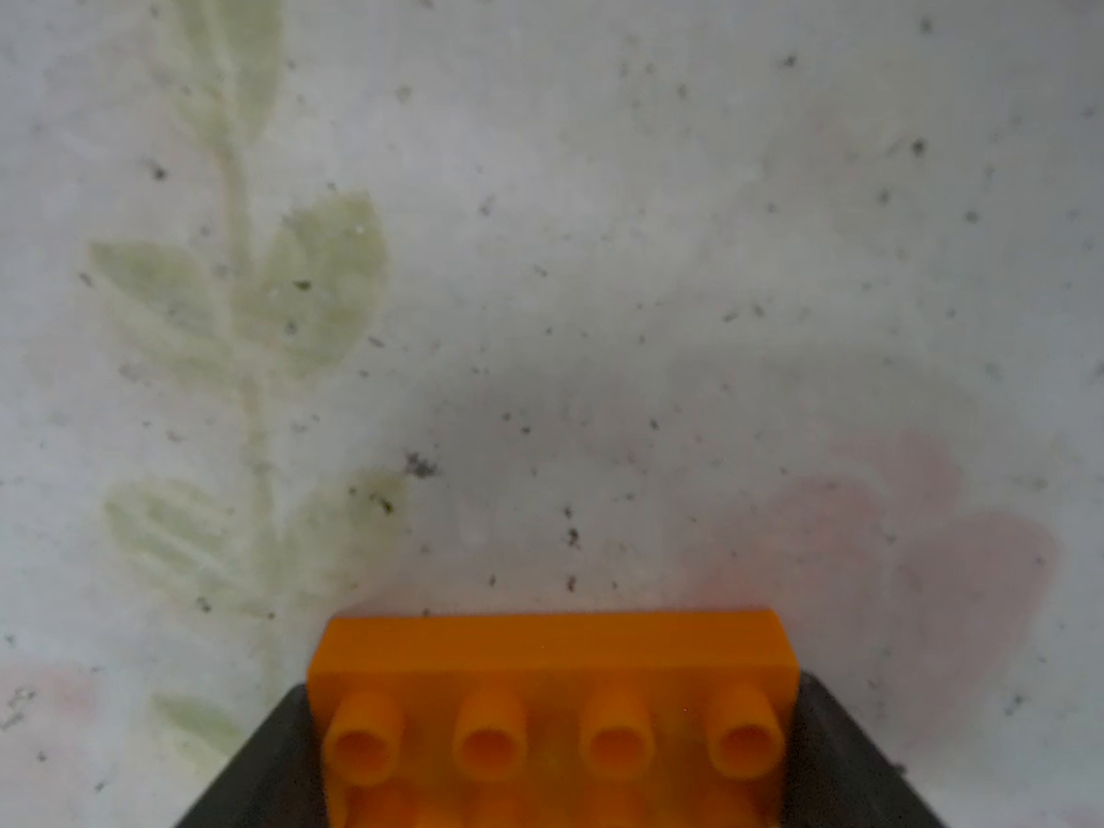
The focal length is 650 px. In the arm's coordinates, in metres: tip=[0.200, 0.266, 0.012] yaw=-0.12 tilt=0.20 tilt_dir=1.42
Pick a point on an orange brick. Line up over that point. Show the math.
Orange brick: at (548, 783)
Where the gripper would land: (548, 717)
Error right in the picture ≈ 0.000 m
Error up in the picture ≈ -0.002 m
Picture right, in the arm's axes = (cos(yaw), sin(yaw)) = (cos(-0.12), sin(-0.12)) = (0.993, -0.120)
Picture up, in the arm's axes = (-sin(yaw), cos(yaw)) = (0.120, 0.993)
Move = error right · picture right + error up · picture up = 0.000 · (0.993, -0.120) + (-0.002) · (0.120, 0.993) = (0.000, -0.002) m
New position = tip + move = (0.200, 0.266) + (0.000, -0.002) = (0.200, 0.264) m
Length of the move = √(0.000² + (-0.002)²) = 0.002 m
Lined up to begin with (within 0.02 m)? 0.002 < 0.02, so yes
